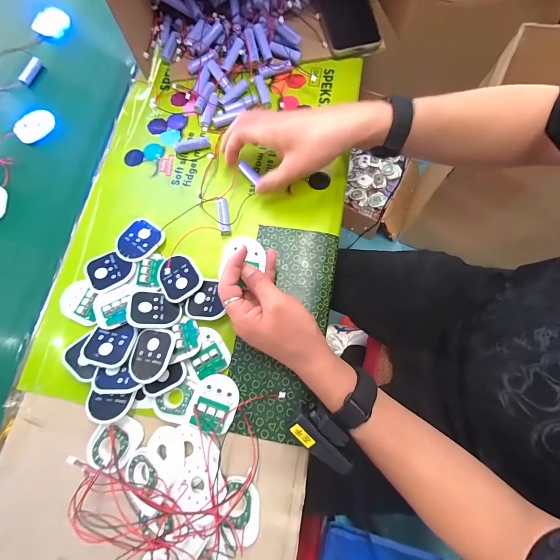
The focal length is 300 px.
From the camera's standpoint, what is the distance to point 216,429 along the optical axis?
0.32 m

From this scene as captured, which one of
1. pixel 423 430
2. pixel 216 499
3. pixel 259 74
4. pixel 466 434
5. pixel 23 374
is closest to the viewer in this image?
pixel 216 499

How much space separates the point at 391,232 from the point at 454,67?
72.9 centimetres

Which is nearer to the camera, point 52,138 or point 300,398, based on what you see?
point 300,398

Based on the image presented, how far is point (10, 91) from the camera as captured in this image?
19.75 inches

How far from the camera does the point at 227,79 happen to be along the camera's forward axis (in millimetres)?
442

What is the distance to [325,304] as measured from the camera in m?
0.36

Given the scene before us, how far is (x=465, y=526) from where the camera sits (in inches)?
10.19

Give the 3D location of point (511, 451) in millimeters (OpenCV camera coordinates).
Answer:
(271, 200, 352)

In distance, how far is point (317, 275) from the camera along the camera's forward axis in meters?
0.37

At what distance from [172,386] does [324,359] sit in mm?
170

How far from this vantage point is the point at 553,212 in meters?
0.74

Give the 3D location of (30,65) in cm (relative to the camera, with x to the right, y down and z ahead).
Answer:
(-42.3, -36.3, 51.1)

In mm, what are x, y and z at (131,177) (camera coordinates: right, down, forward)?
(-205, -142, 417)

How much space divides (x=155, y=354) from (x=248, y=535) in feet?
0.66

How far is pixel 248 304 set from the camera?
0.981 feet

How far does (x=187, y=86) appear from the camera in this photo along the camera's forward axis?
46.3 centimetres

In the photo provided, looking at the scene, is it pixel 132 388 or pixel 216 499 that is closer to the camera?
pixel 216 499

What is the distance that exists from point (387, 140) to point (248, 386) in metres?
0.31

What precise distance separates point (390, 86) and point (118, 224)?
4.384 ft

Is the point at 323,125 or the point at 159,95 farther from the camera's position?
the point at 159,95

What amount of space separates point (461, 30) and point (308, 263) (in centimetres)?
123.5

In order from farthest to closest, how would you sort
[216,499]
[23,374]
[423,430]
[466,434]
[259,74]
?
[259,74] → [466,434] → [23,374] → [423,430] → [216,499]
